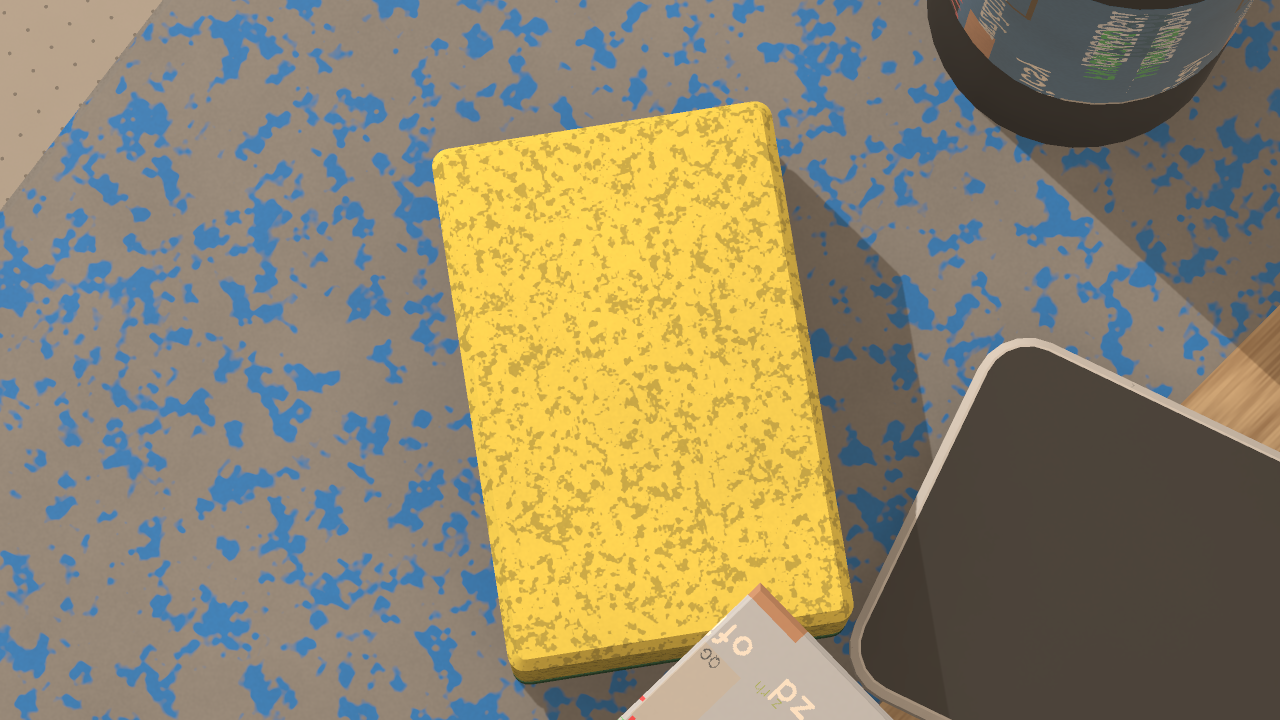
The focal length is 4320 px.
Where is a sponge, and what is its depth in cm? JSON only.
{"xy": [639, 387], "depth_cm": 81.1}
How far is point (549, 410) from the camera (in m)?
0.810
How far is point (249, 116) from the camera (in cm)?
85.3
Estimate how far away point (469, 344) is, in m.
0.812
